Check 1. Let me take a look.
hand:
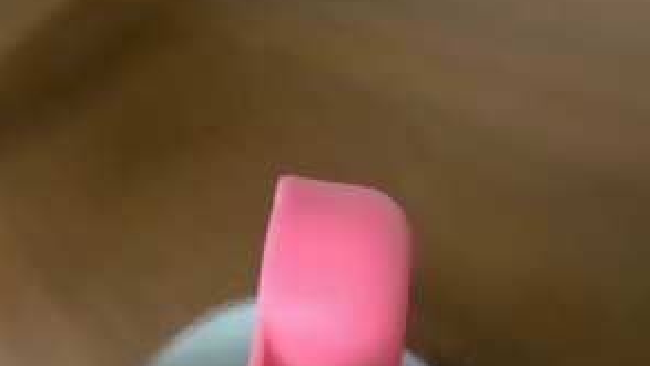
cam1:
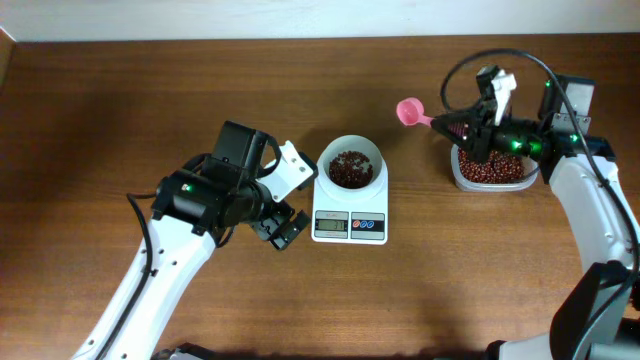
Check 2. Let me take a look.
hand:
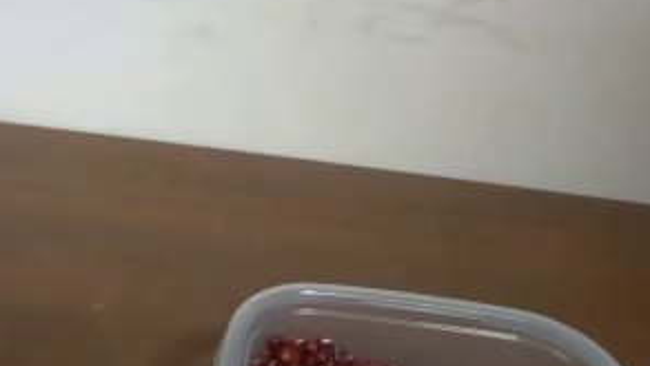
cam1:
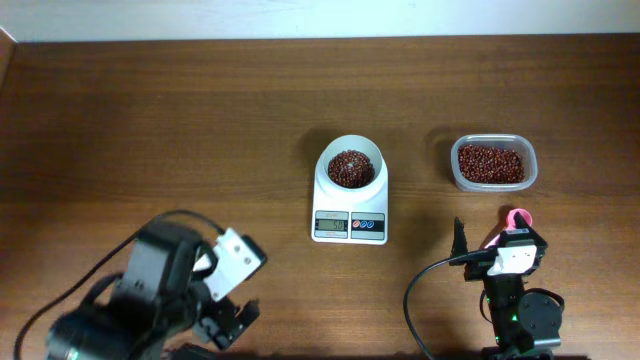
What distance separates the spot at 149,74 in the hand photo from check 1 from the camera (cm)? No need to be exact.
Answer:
70 centimeters
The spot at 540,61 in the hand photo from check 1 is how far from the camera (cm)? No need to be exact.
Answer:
47 centimeters
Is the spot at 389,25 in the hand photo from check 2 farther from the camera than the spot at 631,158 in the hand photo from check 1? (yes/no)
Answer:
Yes
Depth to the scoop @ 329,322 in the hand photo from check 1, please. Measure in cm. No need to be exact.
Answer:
11 centimeters
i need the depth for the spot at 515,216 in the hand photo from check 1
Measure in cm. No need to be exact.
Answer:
40 centimeters
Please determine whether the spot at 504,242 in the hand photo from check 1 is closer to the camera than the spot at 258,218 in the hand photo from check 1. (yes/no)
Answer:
Yes
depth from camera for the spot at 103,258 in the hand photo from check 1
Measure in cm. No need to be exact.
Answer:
54 centimeters
